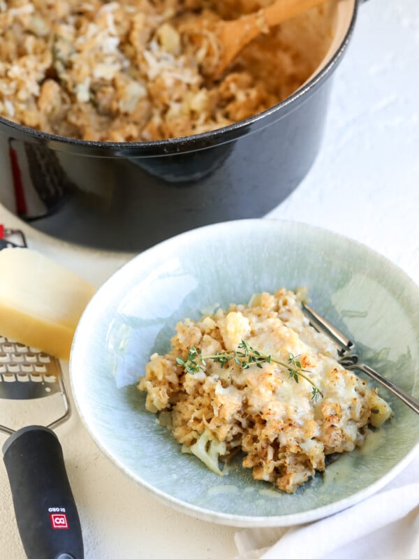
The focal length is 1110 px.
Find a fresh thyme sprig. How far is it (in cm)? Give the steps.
Location: (246, 362)
Edge pixels: (176, 358), (310, 372)
Size in pixels = √((310 - 176)² + (372 - 358)²) = 135 px
Physical size ≈ 6.8 cm
Depth = focal length × physical size / size in pixels = 1110 × 6.8 / 135 = 55.9 cm
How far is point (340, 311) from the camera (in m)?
0.621
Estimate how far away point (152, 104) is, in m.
0.733
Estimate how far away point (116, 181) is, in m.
0.637
